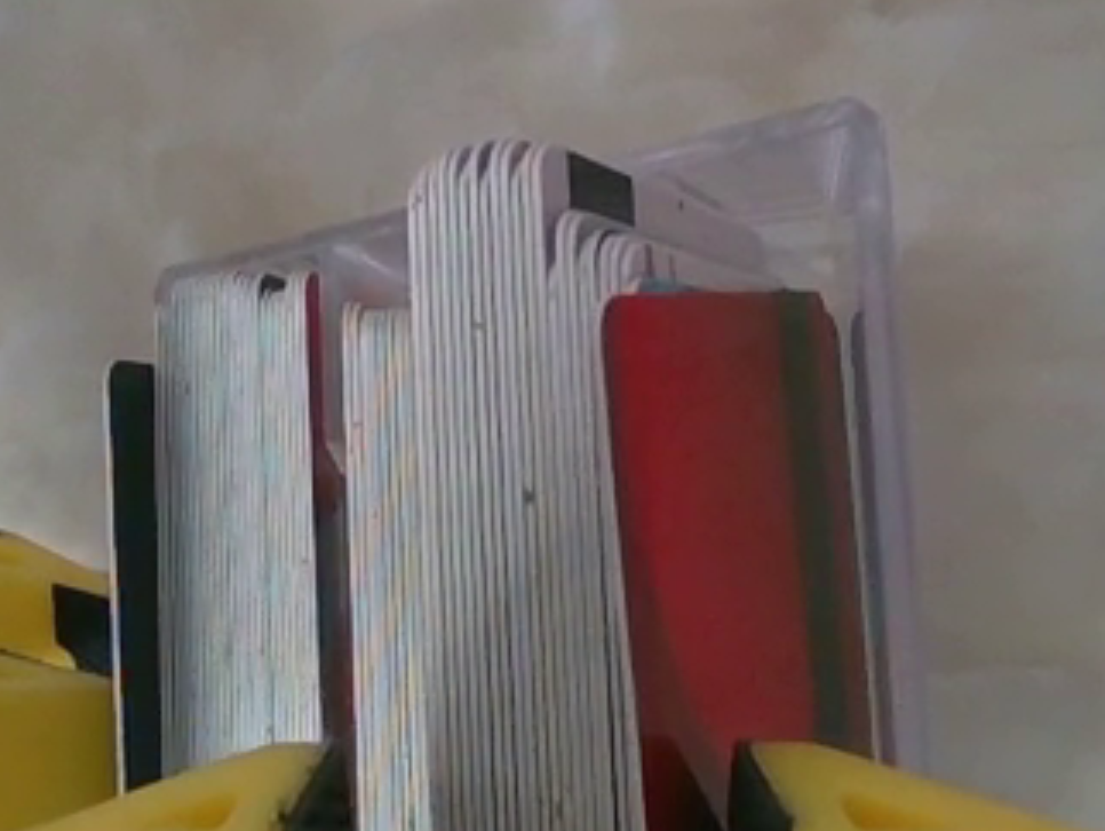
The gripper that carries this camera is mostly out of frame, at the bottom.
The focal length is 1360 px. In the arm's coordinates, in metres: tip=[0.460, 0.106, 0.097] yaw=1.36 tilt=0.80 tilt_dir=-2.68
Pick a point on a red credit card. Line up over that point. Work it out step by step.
Red credit card: pixel (725, 379)
Where the gripper would land: (614, 783)
Offset right in the image ≈ 0.003 m
Offset up in the image ≈ 0.031 m
Image right, in the arm's axes = (cos(yaw), sin(yaw)) = (cos(1.36), sin(1.36)) = (0.209, 0.978)
Image up, in the arm's axes = (-sin(yaw), cos(yaw)) = (-0.978, 0.209)
Move = offset right * image right + offset up * image up = 0.003 * (0.209, 0.978) + 0.031 * (-0.978, 0.209) = (-0.030, 0.009) m
Goal = tip + move = (0.460, 0.106) + (-0.030, 0.009) = (0.430, 0.115) m
Distance to move = sqrt((-0.030)^2 + 0.009^2) = 0.031 m
Lined up already (within 0.02 m)? 0.031 >= 0.02, so no
